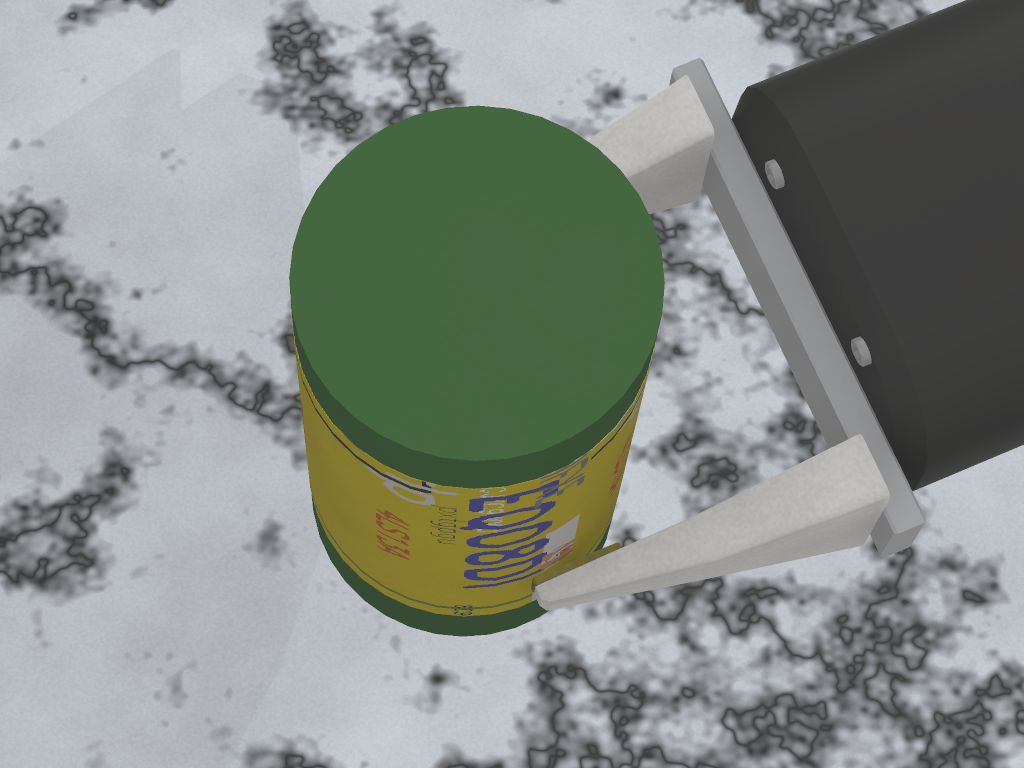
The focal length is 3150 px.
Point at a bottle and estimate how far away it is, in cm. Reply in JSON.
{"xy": [470, 360], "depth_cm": 45.4}
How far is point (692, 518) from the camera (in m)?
0.526
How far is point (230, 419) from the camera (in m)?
0.762
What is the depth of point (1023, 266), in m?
0.519
